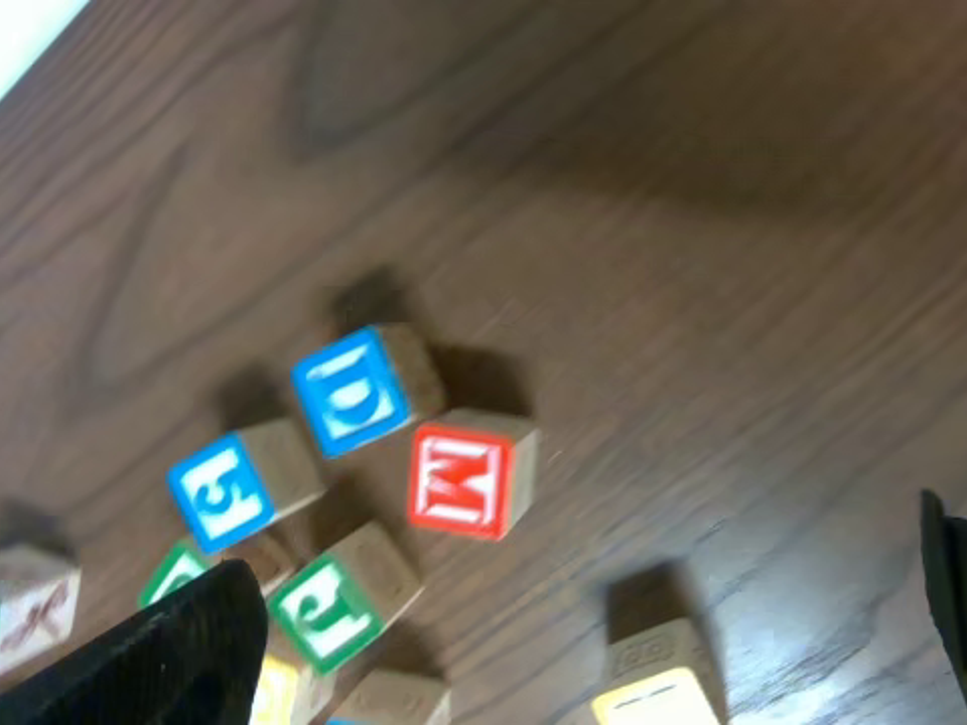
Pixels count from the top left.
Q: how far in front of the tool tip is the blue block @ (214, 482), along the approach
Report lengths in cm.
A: Approx. 9.7 centimeters
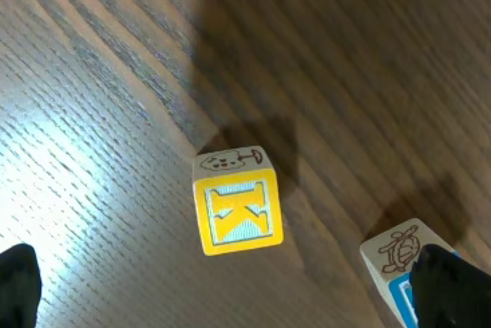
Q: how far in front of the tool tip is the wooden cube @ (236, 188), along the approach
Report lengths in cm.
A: Approx. 5.7 centimeters
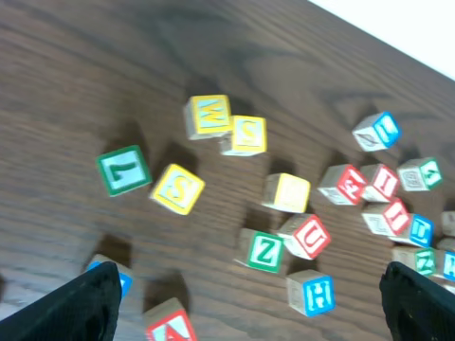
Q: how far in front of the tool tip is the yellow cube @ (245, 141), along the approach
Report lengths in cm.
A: Approx. 17.1 centimeters
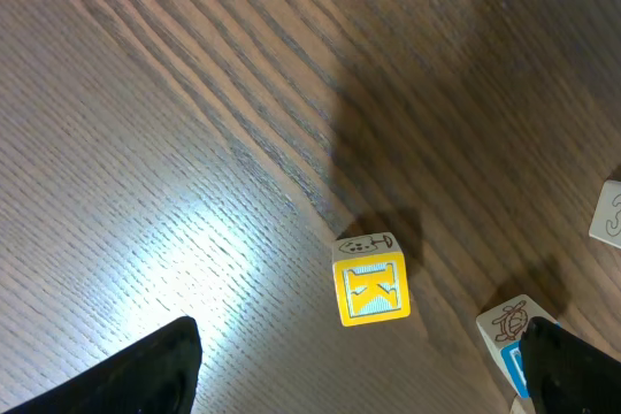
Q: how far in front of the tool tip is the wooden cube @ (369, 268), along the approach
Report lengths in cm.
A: Approx. 5.7 centimeters
